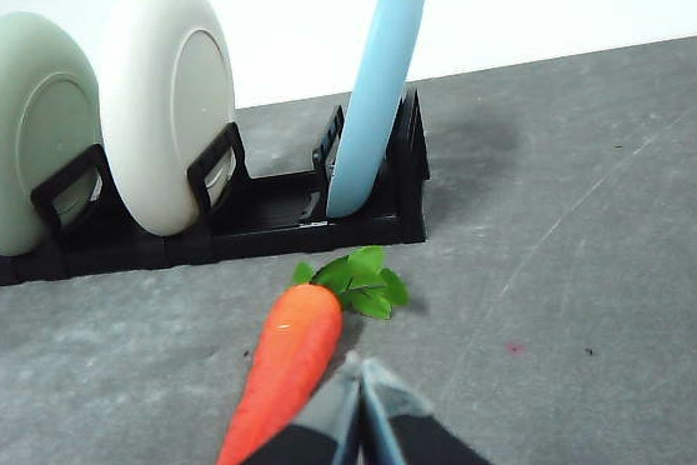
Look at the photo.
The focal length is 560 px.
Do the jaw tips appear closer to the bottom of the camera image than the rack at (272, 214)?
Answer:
Yes
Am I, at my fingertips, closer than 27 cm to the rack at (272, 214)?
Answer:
No
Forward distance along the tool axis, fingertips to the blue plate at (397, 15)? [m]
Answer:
~0.235 m
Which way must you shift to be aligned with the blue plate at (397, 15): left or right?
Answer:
Right
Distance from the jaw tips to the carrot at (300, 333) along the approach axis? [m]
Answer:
~0.150 m
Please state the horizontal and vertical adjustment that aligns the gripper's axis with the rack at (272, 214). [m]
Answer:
0.077 m to the left, 0.066 m down
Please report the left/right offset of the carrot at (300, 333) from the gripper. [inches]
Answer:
1.3 in to the left
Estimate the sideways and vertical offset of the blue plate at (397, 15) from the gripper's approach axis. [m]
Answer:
0.021 m to the right, 0.087 m up
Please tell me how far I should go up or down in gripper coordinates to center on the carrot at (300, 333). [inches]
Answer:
2.8 in down
